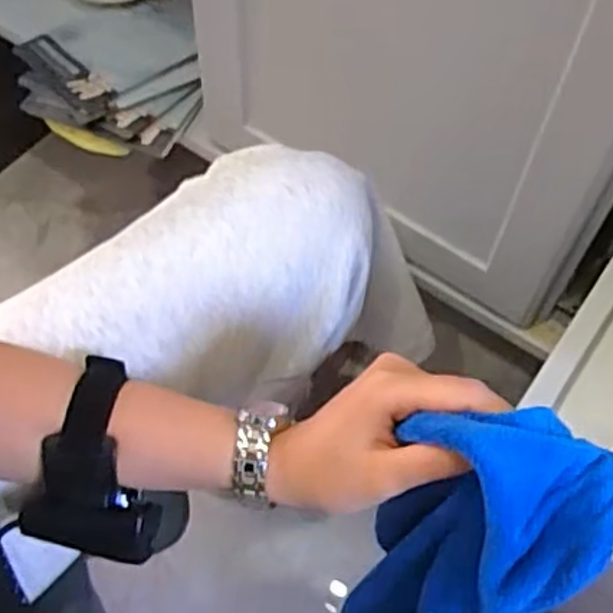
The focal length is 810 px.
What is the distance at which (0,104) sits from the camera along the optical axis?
97.6 centimetres

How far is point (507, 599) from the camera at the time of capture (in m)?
0.356

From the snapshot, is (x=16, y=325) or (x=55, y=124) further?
(x=55, y=124)

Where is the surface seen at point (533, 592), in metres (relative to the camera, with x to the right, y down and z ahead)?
(0.101, 0.126, 0.352)

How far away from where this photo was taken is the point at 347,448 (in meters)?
0.380

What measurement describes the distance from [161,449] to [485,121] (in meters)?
0.296

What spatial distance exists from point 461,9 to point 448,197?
139 millimetres

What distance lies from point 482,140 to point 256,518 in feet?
1.587

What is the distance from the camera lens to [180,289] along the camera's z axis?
1.508 feet

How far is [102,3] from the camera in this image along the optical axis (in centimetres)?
79.7

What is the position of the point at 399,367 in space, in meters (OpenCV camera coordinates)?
(0.044, 0.029, 0.381)

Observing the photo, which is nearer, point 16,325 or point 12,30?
point 16,325

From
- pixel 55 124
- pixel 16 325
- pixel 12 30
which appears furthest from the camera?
pixel 12 30

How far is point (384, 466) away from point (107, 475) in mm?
146

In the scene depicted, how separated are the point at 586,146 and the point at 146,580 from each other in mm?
598

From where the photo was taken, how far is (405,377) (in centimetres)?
37.2

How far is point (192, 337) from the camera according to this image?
465mm

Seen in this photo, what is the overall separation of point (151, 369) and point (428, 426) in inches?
7.11

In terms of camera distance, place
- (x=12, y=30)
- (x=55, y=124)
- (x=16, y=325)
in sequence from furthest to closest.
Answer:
(x=12, y=30) → (x=55, y=124) → (x=16, y=325)

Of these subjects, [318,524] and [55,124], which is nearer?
[55,124]

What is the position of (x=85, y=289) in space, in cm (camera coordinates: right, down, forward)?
(-12.4, -0.9, 46.5)

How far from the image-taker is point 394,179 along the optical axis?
0.614m

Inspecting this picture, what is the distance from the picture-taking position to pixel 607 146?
470 millimetres
